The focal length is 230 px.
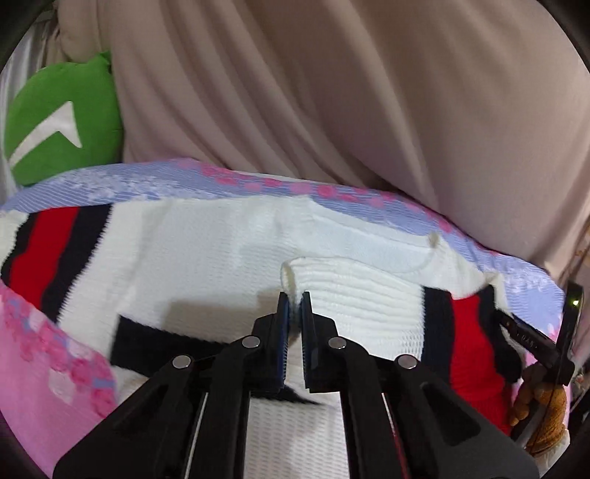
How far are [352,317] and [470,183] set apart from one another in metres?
0.27

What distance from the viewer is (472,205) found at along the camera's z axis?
0.28m

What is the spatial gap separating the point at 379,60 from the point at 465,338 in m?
0.32

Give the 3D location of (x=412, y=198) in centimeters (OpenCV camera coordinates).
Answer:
(20.0, -7.4, 34.0)

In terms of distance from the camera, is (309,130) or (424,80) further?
(309,130)

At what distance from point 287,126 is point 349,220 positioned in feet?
0.52

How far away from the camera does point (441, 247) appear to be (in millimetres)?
275

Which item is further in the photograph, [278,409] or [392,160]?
[392,160]

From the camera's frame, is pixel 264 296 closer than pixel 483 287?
Yes

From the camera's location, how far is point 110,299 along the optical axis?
145 millimetres

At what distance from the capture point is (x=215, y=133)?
12.33 inches

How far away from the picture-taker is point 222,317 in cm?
16.6

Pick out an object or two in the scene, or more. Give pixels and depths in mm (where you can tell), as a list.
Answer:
- green cushion (63,122)
- sweater (207,258): 190 mm

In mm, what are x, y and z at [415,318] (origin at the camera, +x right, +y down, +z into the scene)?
(112, 70, 177)

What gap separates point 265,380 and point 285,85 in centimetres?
30.3

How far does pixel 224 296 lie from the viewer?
0.18 metres

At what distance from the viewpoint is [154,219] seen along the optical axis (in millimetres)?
197

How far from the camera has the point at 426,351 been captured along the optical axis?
16.1 cm
